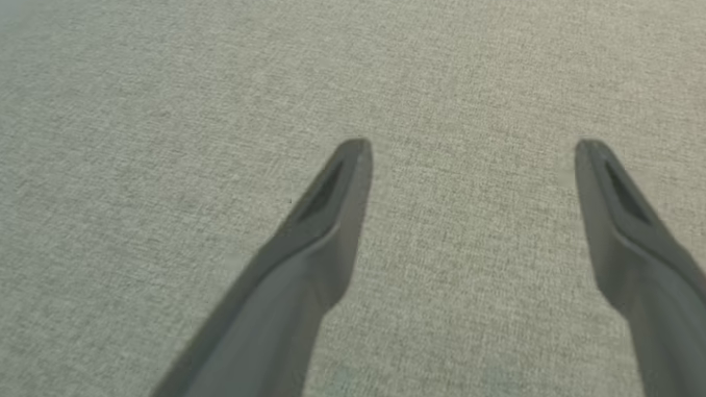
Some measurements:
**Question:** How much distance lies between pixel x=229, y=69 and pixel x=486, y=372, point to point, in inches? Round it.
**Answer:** 7 inches

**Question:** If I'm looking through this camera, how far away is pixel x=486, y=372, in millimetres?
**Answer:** 152 millimetres

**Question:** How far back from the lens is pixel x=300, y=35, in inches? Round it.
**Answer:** 10 inches

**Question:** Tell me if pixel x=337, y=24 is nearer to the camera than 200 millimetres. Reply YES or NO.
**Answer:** NO

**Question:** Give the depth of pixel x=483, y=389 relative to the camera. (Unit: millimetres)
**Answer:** 149 millimetres

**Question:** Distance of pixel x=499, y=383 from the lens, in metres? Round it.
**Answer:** 0.15 metres

